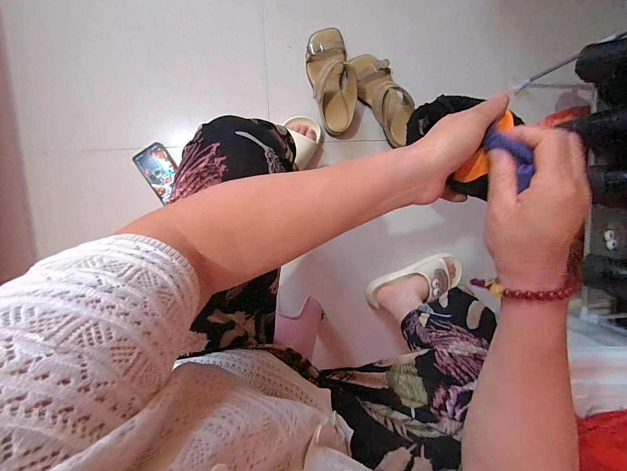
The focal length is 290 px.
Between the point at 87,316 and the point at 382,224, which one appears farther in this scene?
the point at 382,224

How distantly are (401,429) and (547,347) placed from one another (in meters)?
0.197

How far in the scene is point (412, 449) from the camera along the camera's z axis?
1.124 feet

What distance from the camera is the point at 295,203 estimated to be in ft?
0.755

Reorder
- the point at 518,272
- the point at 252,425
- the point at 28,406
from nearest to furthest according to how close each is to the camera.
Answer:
1. the point at 28,406
2. the point at 252,425
3. the point at 518,272

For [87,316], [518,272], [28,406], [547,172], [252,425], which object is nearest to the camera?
[28,406]

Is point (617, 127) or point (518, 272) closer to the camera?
point (518, 272)

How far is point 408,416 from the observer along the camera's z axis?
35.7 centimetres

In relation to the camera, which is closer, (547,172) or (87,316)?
(87,316)

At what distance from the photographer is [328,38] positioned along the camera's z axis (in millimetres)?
682

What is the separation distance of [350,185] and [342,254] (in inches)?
21.65

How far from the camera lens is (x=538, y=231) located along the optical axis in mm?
234

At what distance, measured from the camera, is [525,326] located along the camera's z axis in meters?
0.253

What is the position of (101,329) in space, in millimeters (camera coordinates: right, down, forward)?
(-89, 39, 124)

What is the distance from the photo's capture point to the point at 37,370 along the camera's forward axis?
10.0 centimetres

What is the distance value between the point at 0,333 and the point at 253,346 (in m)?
0.289

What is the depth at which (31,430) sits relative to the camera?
8.9 cm

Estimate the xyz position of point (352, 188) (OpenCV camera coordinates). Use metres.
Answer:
(0.031, -0.037, 0.236)

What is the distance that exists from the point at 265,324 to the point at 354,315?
0.460 m

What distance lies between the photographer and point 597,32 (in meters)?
0.729

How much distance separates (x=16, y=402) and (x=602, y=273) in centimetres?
88.0

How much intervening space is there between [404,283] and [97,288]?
0.681 m

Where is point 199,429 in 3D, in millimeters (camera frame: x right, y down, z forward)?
(-59, 101, 154)
